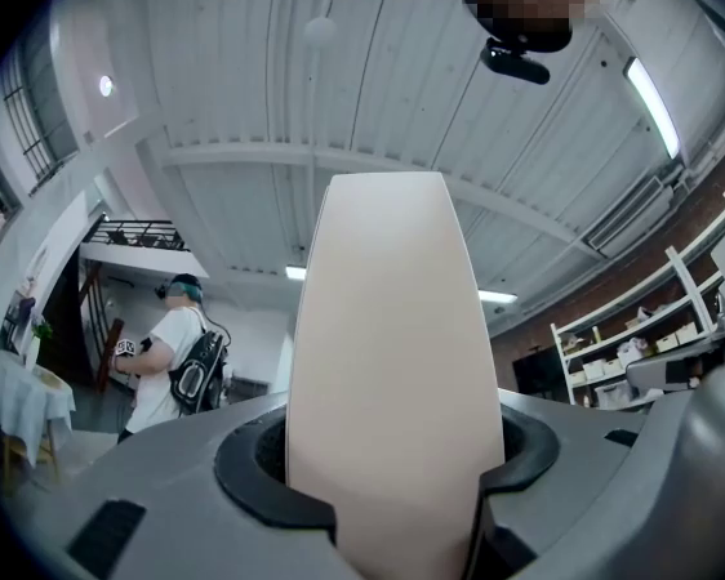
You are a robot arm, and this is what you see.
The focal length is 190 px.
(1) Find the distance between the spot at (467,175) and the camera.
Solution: That's 58.8 inches.
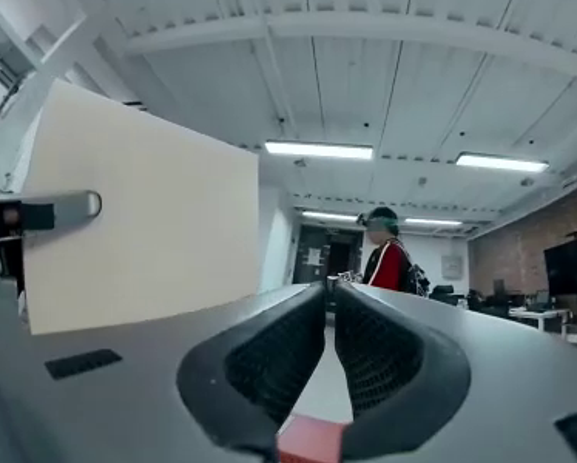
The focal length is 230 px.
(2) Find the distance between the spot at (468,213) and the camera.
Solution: That's 164.0 inches.
